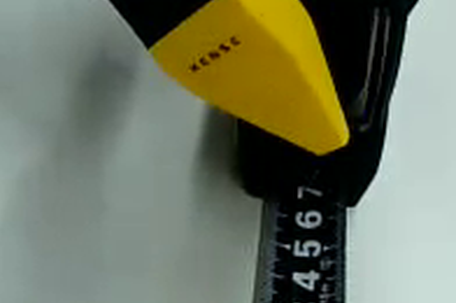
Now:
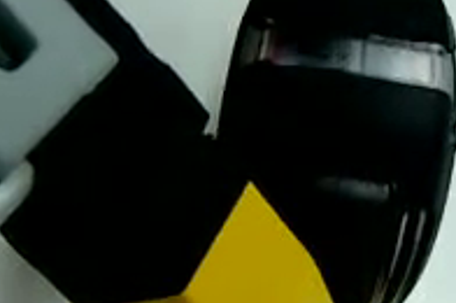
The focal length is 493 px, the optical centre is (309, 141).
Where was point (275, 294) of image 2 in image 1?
[303, 28]
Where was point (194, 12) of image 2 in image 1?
out of view
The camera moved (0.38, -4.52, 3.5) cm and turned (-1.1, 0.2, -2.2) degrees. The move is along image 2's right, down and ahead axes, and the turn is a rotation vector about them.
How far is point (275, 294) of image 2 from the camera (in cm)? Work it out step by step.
Same point in image 1: (303, 28)
Lens distortion: too large to triangulate
Depth by eye ≈ 6.3 cm
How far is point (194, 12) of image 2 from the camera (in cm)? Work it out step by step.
Same point in image 1: out of view, so can't triangulate
Depth by eye ≈ 21.0 cm
